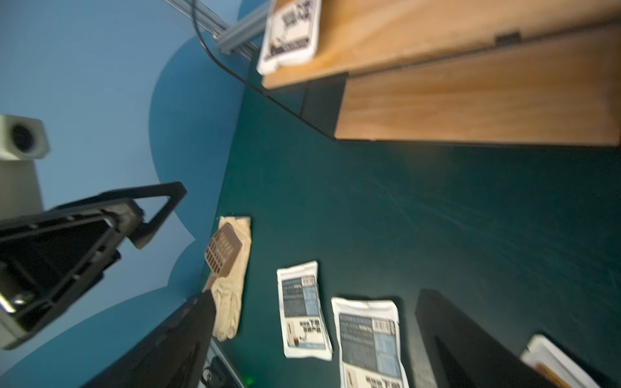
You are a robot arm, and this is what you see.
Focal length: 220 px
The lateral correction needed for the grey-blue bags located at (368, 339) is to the right.
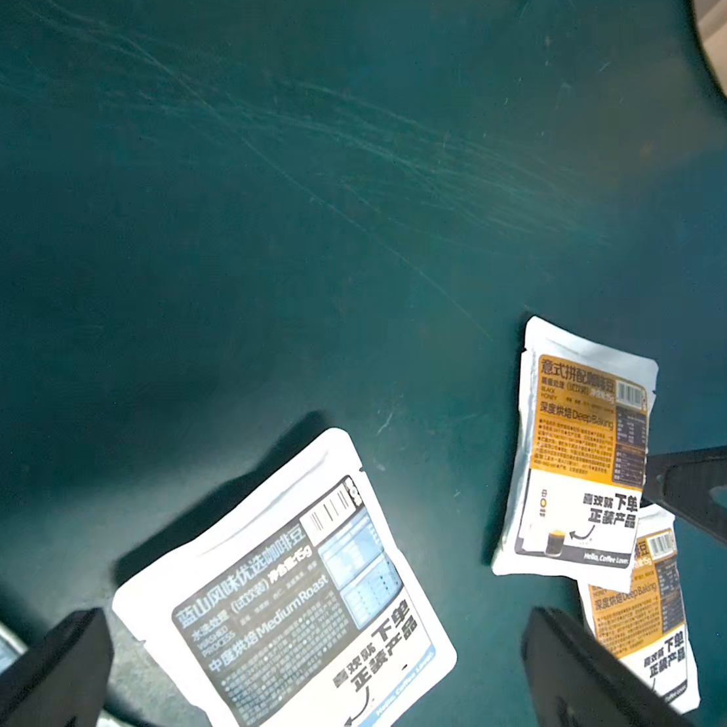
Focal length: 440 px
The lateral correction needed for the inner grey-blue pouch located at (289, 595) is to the left.
